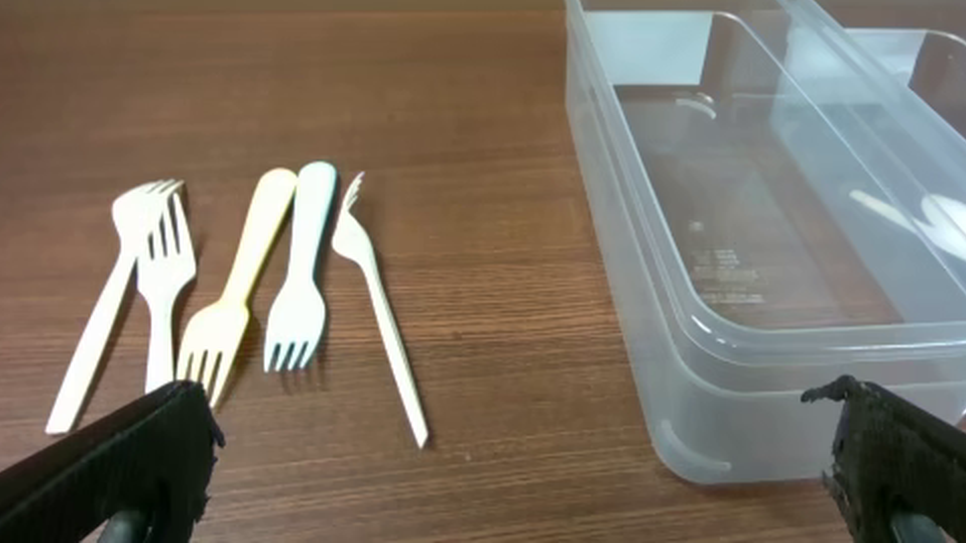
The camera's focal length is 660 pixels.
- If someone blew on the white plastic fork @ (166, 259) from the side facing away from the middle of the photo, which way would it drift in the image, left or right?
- Right.
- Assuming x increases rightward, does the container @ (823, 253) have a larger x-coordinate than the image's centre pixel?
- Yes.
